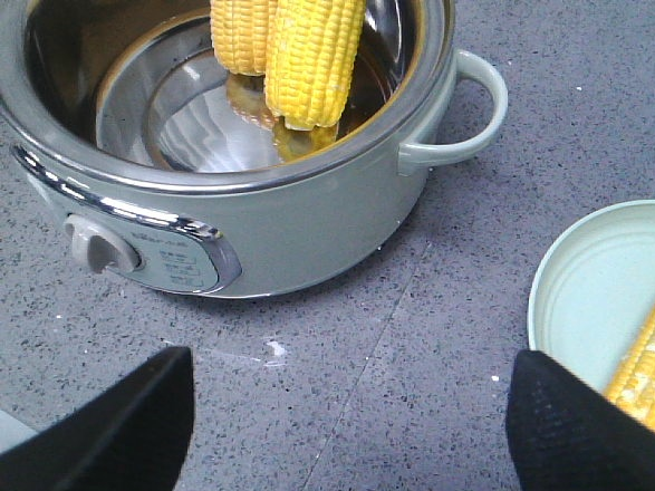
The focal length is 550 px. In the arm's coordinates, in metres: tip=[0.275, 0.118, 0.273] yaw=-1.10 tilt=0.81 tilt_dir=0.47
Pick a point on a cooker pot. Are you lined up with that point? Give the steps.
Cooker pot: at (312, 223)
Going straight down, the gripper lands at: (350, 464)
Offset right in the image ≈ -0.020 m
Offset up in the image ≈ 0.103 m
Image right, in the arm's axes = (cos(yaw), sin(yaw)) = (cos(-1.10), sin(-1.10)) = (0.454, -0.891)
Image up, in the arm's axes = (-sin(yaw), cos(yaw)) = (0.891, 0.454)
Move = offset right · image right + offset up · image up = -0.020 · (0.454, -0.891) + 0.103 · (0.891, 0.454) = (0.083, 0.065) m
New position = tip + move = (0.275, 0.118) + (0.083, 0.065) = (0.358, 0.183) m
Length of the move = √(0.083² + 0.065²) = 0.105 m
Lined up (within 0.02 m)? 0.105 ≥ 0.02, so no
